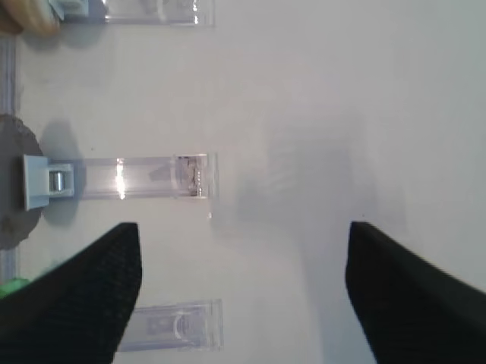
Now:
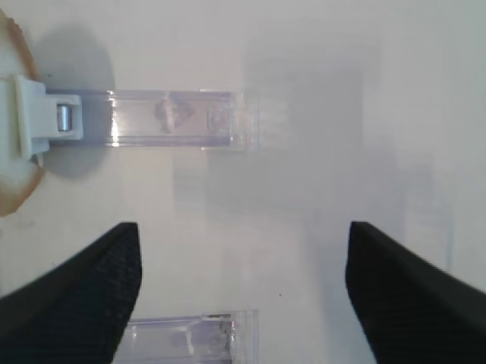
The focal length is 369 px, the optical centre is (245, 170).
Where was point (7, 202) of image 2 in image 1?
[36, 16]
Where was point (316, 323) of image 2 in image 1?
[263, 166]
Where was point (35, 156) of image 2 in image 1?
[54, 12]
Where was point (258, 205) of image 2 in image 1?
[216, 71]
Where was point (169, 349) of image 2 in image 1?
[148, 185]
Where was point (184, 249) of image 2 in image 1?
[160, 104]
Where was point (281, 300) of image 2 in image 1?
[235, 146]
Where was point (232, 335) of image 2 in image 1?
[198, 174]
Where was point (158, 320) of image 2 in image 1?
[139, 160]
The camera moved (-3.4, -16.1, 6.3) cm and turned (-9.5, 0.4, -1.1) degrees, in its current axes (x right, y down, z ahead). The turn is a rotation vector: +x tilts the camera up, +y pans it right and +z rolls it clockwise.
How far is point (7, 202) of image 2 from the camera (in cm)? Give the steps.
In image 1: (36, 16)
Lens distortion: small
With the camera's turn undone = (36, 16) rotated by (9.5, -0.4, 1.1) degrees = (17, -67)
Disparity in y = -67 - 202 = -269 px
Pixels from centre = -67 - 170 = -237 px
Depth = (focal length * move down - pixels from centre * move ahead) / disparity = (369 * (-16.1) - (-237) * 6.3) / (-269) = (-5940.9 - (-1493.1)) / (-269) = -4447.8 / (-269) = 16.5 cm
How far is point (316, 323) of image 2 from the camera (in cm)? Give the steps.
In image 1: (263, 166)
Lens distortion: small
With the camera's turn undone = (263, 166) rotated by (9.5, -0.4, 1.1) degrees = (261, 104)
Disparity in y = 104 - 323 = -219 px
Pixels from centre = 104 - 170 = -66 px
Depth = (focal length * move down - pixels from centre * move ahead) / disparity = (369 * (-16.1) - (-66) * 6.3) / (-219) = (-5940.9 - (-415.8)) / (-219) = -5525.1 / (-219) = 25.2 cm
